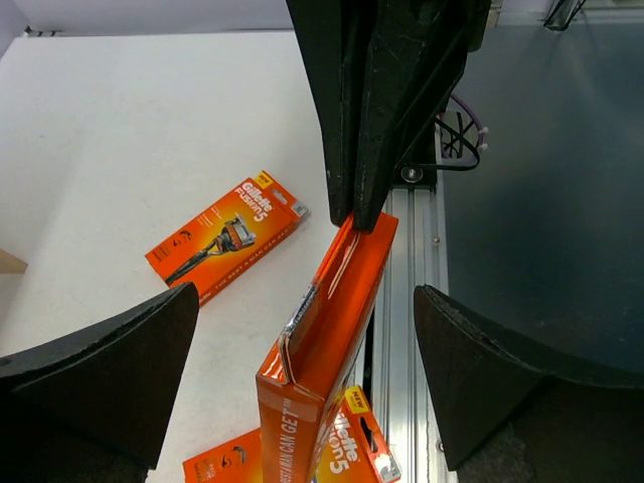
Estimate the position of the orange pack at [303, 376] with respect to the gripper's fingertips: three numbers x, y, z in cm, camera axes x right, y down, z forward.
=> (0.0, 2.5, -2.3)
